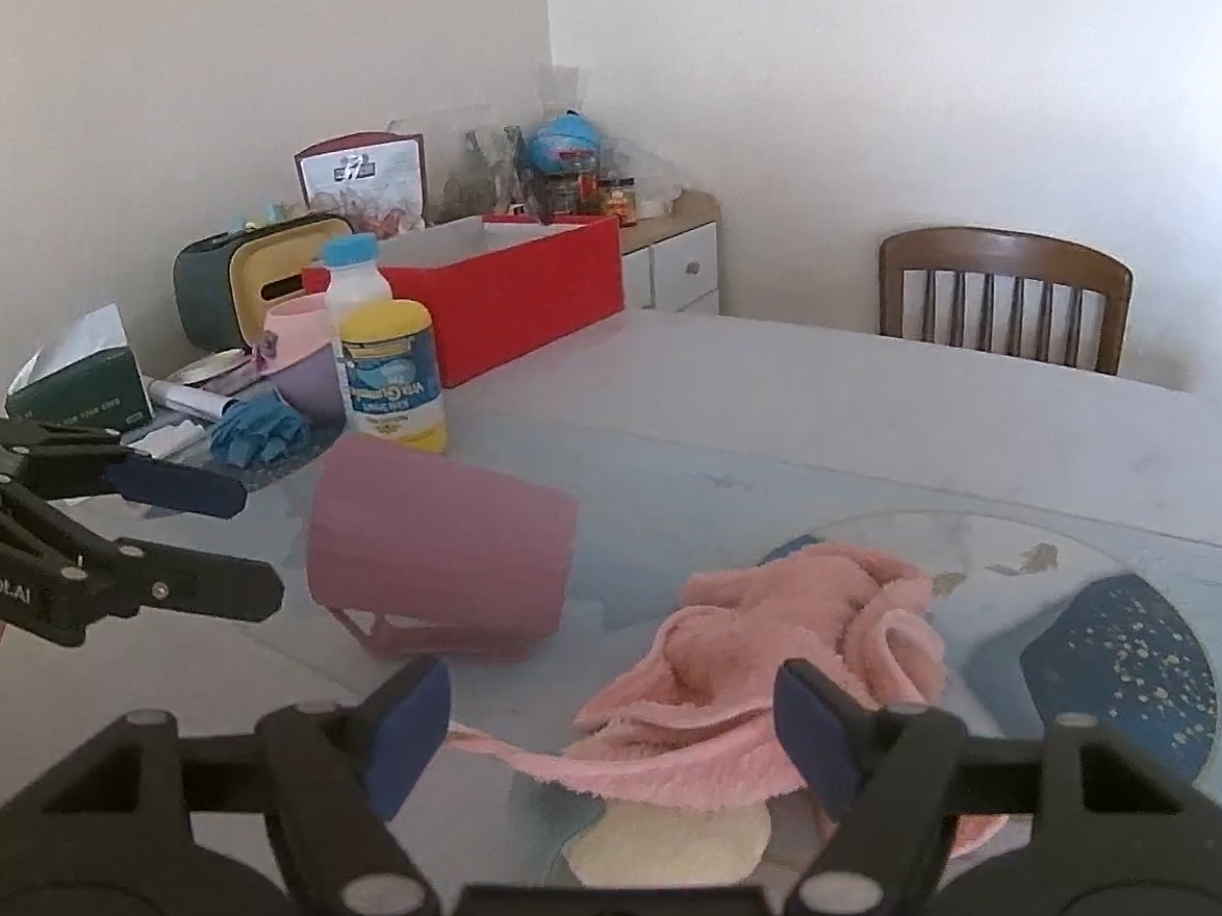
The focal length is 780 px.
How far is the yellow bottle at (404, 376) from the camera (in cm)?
52.5
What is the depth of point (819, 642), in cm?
24.2
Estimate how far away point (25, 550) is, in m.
0.164
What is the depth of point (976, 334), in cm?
127.7
